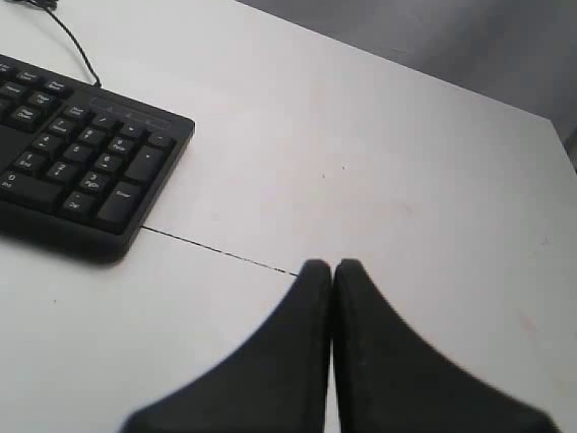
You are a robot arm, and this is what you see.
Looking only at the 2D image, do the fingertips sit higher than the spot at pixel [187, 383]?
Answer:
Yes.
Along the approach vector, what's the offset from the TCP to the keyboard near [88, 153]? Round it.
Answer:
8 inches.
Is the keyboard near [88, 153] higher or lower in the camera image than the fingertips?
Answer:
Higher.
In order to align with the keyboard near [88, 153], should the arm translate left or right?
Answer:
Left.
